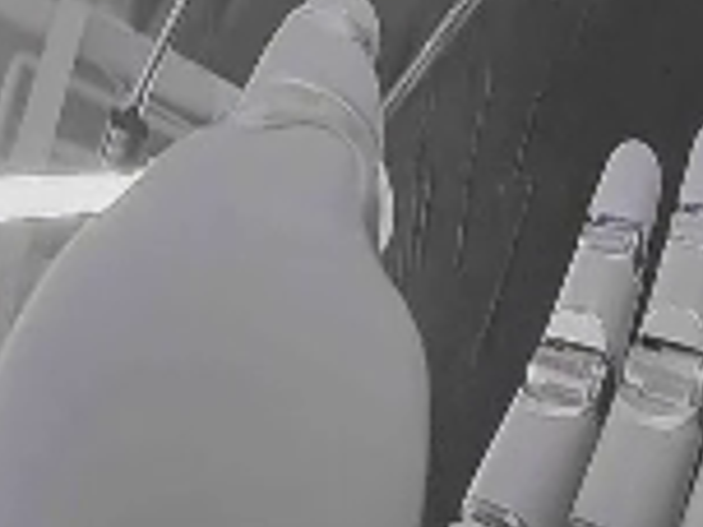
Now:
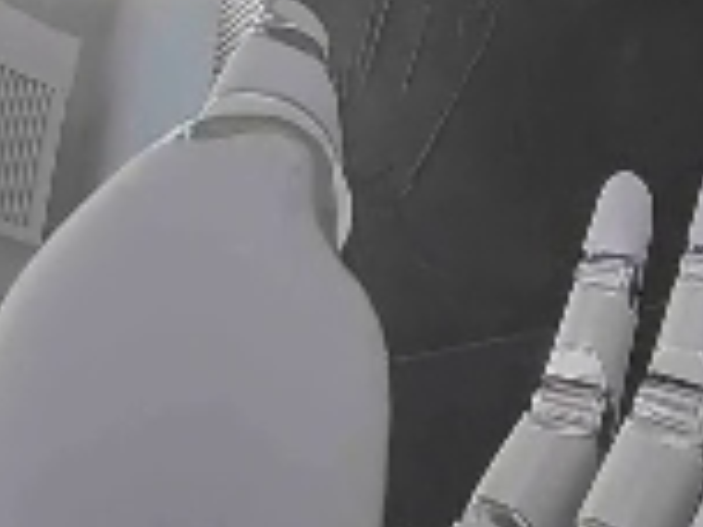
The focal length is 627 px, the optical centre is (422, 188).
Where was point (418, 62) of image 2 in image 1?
[469, 241]
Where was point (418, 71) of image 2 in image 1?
[471, 249]
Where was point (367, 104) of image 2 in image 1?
[427, 294]
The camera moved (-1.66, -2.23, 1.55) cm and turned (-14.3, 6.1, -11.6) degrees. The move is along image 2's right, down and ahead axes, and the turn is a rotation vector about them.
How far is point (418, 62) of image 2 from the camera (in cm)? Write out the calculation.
Match in image 1: (469, 241)
Lens distortion: too large to triangulate
Estimated depth: about 118.3 cm
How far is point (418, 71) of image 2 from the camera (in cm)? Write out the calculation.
Match in image 1: (471, 249)
Lens distortion: too large to triangulate
Estimated depth: about 118.1 cm
